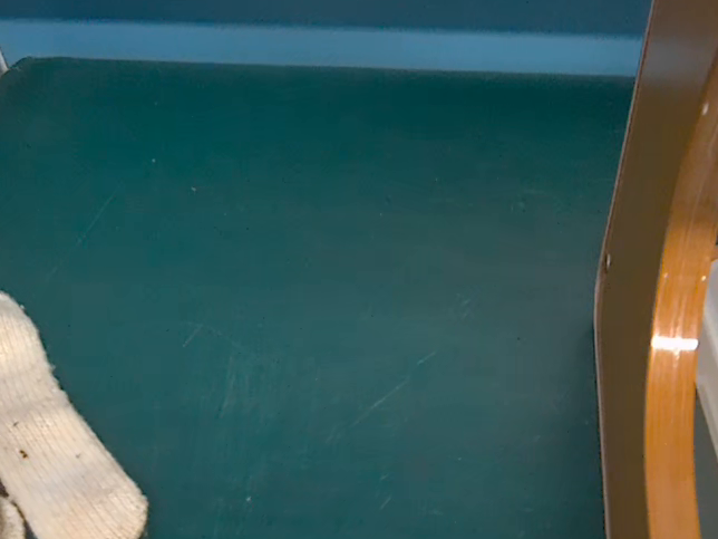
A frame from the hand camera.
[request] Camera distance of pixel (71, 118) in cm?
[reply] 37.2
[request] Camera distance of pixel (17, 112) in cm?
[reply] 38.0
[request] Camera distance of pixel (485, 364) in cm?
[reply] 23.4
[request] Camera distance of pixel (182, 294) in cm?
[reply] 27.1
